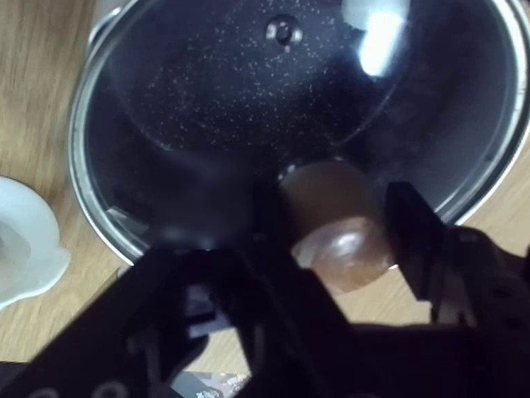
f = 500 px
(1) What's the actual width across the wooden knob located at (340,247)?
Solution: About 2.8 cm.
